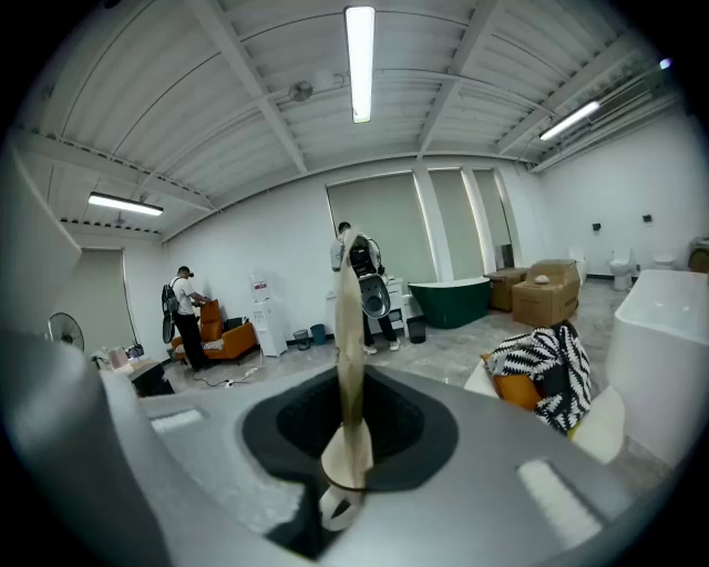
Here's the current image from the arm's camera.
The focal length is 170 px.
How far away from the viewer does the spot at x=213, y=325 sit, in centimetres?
241.9 centimetres.
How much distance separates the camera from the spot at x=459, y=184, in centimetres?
267.4 centimetres.
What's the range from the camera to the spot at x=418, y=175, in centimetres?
260.1 centimetres.
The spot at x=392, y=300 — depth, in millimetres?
2123 millimetres.
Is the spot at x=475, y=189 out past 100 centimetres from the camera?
Yes.
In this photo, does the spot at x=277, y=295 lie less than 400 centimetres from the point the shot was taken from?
Yes.
